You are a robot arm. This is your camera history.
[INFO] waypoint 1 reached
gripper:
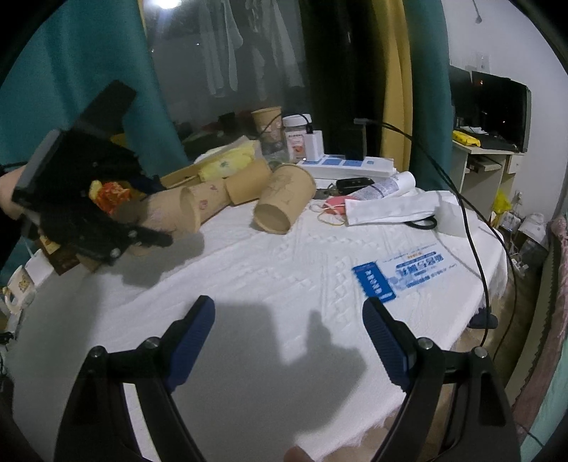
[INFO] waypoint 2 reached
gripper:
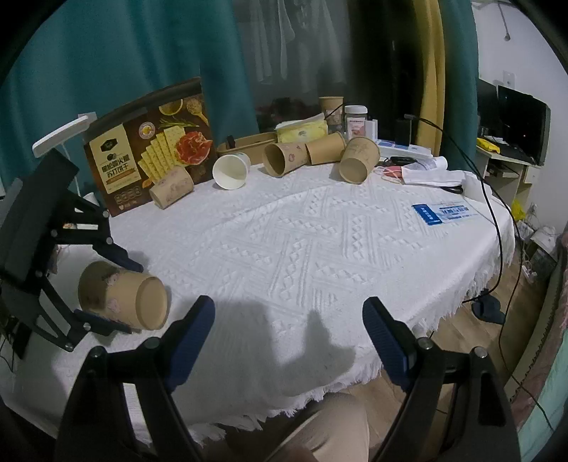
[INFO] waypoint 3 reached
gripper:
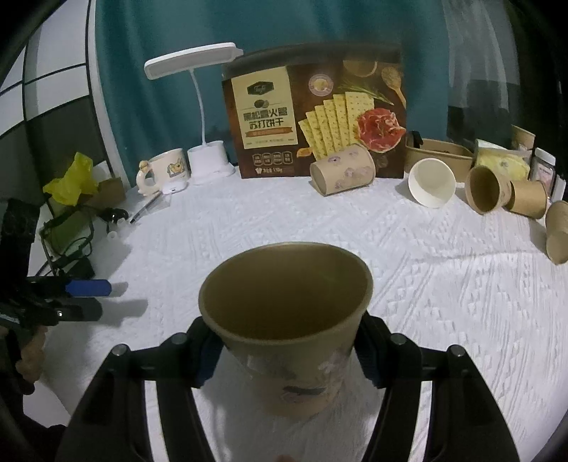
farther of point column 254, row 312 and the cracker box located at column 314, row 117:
The cracker box located at column 314, row 117
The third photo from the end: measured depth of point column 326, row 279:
22.7 centimeters
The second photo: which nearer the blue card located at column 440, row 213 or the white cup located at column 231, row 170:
The blue card
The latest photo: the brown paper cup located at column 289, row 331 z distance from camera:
13.2 centimeters
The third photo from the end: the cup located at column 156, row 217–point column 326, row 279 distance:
18.6 centimeters
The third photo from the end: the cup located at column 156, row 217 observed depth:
18.7 centimeters
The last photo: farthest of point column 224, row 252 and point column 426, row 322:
Point column 224, row 252
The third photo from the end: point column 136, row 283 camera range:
27.1 centimeters
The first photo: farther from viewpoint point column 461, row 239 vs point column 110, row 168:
Point column 461, row 239
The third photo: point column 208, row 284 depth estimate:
9.2 centimeters
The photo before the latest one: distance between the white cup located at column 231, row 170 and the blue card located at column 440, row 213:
40.0 centimeters
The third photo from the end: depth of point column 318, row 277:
23.2 centimeters
